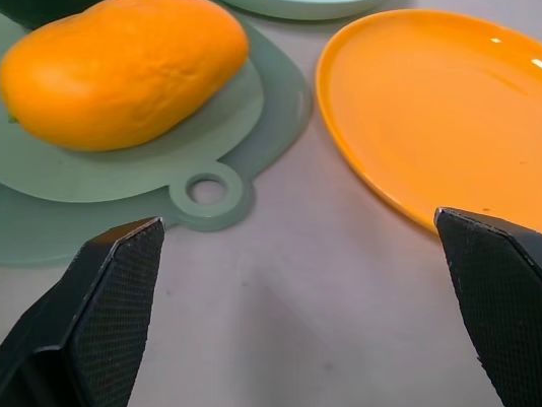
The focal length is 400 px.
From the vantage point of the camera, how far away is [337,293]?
0.17 meters

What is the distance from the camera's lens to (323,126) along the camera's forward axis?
0.23m

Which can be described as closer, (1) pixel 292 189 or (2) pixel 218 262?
(2) pixel 218 262

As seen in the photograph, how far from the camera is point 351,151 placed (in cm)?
19.6

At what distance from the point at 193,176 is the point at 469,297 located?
0.13 m

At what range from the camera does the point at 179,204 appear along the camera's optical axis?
0.582 ft

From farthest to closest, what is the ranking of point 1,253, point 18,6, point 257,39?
point 257,39
point 18,6
point 1,253

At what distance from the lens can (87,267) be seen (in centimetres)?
6.8

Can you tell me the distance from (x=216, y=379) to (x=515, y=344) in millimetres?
106

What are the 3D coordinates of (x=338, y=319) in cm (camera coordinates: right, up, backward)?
(2.8, -4.8, -16.6)

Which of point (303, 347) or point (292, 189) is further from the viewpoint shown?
point (292, 189)

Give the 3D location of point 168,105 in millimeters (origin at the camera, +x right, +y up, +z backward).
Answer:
(-43, 41, -167)

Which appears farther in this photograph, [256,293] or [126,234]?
[256,293]

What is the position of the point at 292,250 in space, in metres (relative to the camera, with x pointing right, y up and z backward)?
(0.010, -0.021, -0.180)

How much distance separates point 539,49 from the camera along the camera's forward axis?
272mm

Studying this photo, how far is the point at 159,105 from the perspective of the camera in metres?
0.16

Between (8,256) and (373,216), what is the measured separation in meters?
0.16

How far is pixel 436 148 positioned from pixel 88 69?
0.18 metres

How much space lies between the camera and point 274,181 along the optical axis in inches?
7.84

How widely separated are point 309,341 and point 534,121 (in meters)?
0.21

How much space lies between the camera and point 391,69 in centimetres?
25.8

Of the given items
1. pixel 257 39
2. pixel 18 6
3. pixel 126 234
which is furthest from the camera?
pixel 257 39

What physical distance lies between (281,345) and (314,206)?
0.07m
